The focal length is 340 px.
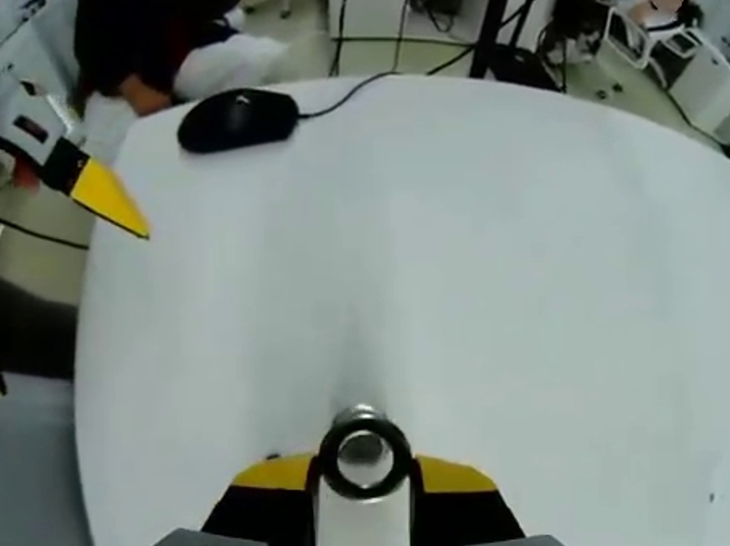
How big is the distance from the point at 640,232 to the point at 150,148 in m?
0.49

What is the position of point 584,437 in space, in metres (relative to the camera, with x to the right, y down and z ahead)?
(0.160, 0.112, 0.186)

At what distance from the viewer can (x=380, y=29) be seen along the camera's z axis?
4.759 ft

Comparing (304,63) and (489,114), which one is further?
(304,63)

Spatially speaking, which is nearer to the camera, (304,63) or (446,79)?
(446,79)

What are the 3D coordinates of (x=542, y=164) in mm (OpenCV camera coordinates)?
(162, -103, 274)

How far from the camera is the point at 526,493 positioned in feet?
0.57

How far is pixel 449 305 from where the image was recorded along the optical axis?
221 mm

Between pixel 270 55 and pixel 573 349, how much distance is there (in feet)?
2.80

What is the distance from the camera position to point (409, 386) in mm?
201

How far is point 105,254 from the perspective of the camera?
0.769ft

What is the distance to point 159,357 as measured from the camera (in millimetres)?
203

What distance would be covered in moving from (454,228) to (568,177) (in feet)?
0.46

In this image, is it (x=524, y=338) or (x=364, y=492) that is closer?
(x=364, y=492)

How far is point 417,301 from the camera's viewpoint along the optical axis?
0.22 metres

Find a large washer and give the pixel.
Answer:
[364,458]

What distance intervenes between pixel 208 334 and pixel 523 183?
27.3 cm

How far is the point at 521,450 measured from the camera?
0.18m
